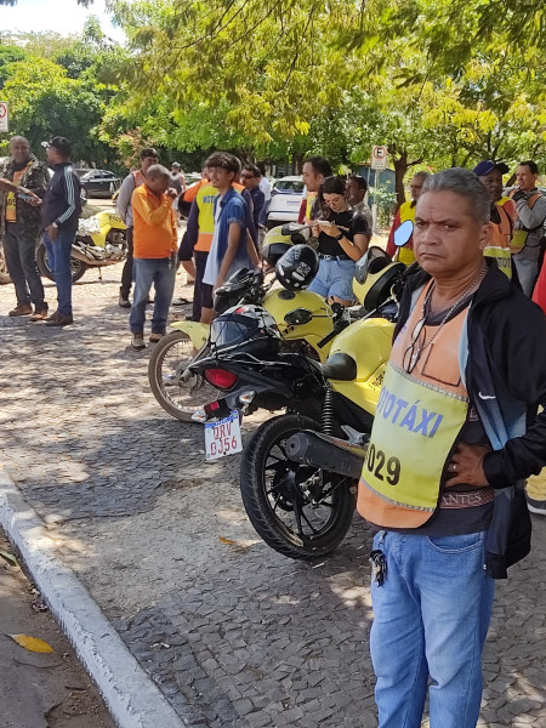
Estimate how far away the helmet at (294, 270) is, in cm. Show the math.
Edges: (296, 244), (296, 291)
Real size ≈ 27.5 cm
Apparent size = 291 − 244 = 47 px
Focal length ≈ 910 px
Depth = focal length × real size ÷ apparent size = 910 × 27.5 ÷ 47 = 532.4 cm
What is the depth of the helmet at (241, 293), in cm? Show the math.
Edges: (214, 296), (263, 282)
Real size ≈ 31.5 cm
Apparent size = √((263 − 214)² + (296 − 282)²) = 51 px
Depth = focal length × real size ÷ apparent size = 910 × 31.5 ÷ 51 = 562.1 cm
